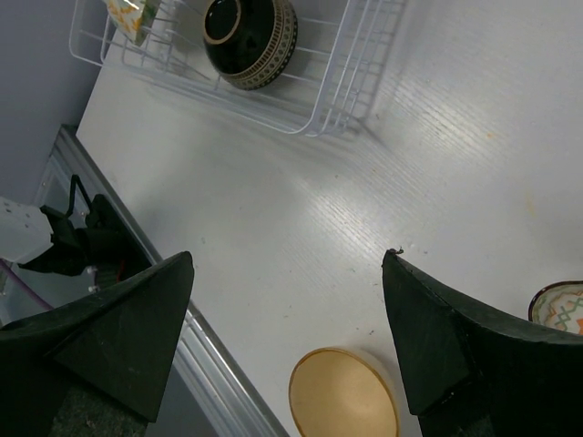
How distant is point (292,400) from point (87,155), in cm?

58.0 cm.

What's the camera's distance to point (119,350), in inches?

3.5 in.

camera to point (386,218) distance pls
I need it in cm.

36.6 cm.

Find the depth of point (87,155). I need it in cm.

66.6 cm.

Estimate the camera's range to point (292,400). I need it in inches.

14.0 in.

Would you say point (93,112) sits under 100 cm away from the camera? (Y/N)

Y.

